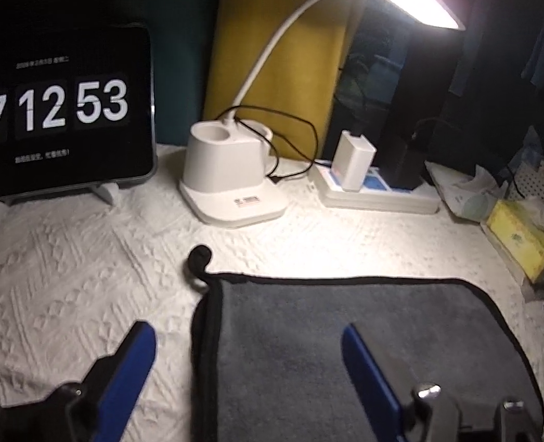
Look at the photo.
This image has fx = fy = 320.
I want to know how far the spot at pixel (257,3) is from the camera. Answer in cm. No need to be exact. Format: JSON

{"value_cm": 27}

The spot at pixel (277,416) vs the spot at pixel (482,330), which is nearer the lens? Format: JSON

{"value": "spot at pixel (277,416)"}

What's the depth of the spot at pixel (256,276) in this frame, in cm? No need to be exact. Format: JSON

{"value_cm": 25}

What's the depth of the spot at pixel (153,20) in this frame, in cm? No need to be exact. Format: JSON

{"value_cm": 29}

